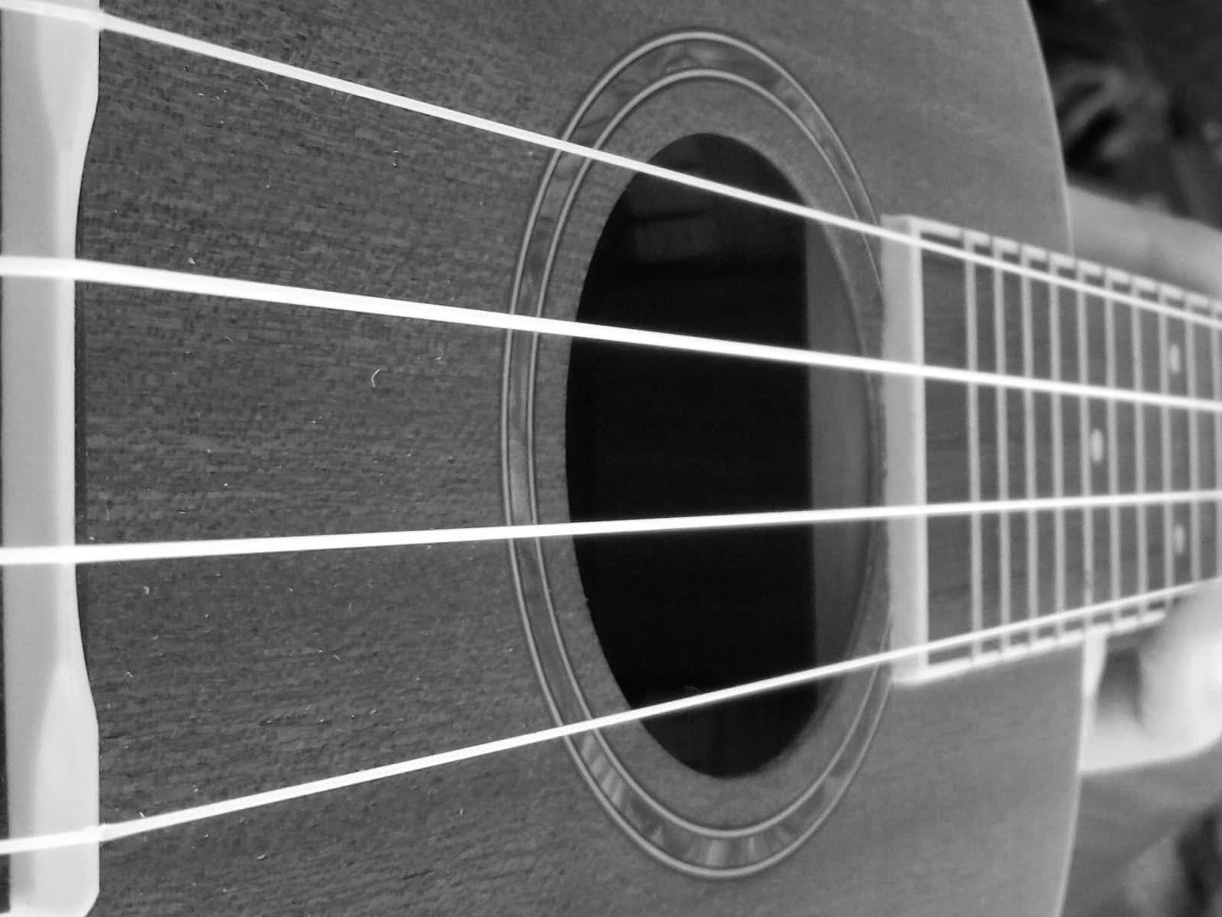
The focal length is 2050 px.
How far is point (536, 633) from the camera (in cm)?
16.6
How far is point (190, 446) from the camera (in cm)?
13.9
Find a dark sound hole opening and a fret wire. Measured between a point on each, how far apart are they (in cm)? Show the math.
Dark sound hole opening: at (718, 454), depth: about 19.8 cm
Fret wire: at (972, 430), depth: about 22.5 cm
Gap in the image plane: about 2.9 cm
Depth gap = 22.5 - 19.8 = 2.7 cm
Distance = sqrt(gap in the image plane^2 + depth gap^2) = sqrt(2.9^2 + 2.7^2) = 4.0 cm
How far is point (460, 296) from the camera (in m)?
0.160
